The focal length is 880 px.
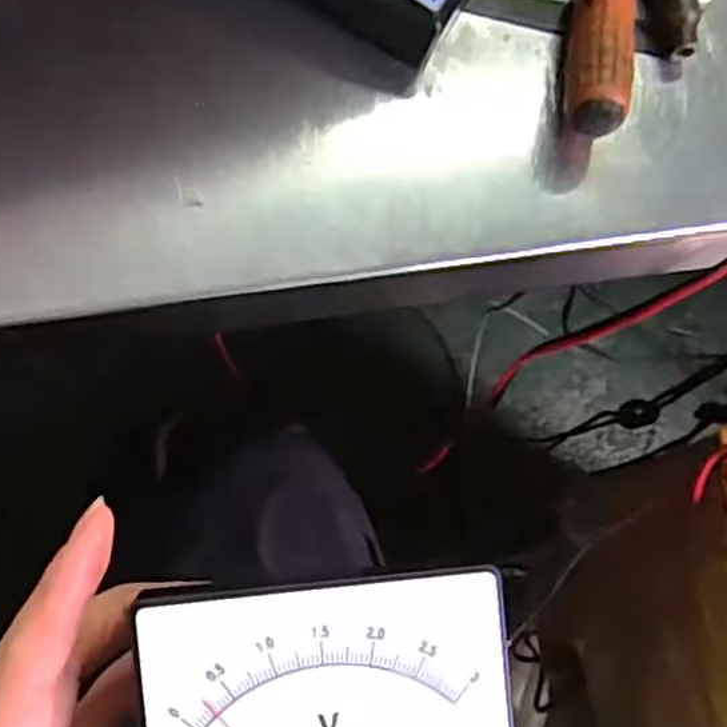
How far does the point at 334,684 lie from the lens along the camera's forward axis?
0.212 m

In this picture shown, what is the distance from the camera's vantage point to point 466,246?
0.920 ft

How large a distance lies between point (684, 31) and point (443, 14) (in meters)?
0.080

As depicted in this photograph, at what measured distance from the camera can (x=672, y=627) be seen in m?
0.444

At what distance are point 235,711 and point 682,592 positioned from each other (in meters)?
0.294

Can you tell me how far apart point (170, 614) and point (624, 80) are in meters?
0.202

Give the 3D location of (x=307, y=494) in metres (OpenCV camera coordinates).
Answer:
(-0.026, 0.061, 0.389)

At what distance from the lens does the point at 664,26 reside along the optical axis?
0.312 m

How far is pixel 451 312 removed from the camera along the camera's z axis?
3.467ft

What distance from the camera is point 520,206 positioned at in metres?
0.288

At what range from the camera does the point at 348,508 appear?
0.404 metres

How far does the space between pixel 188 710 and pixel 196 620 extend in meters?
0.022

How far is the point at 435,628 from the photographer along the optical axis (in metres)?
0.219

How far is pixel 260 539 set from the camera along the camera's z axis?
374 millimetres

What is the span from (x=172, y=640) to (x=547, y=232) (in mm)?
168

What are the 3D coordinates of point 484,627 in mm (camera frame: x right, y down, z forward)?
(30, 69, 221)

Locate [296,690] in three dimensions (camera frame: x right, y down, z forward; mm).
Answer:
(-17, 83, 210)
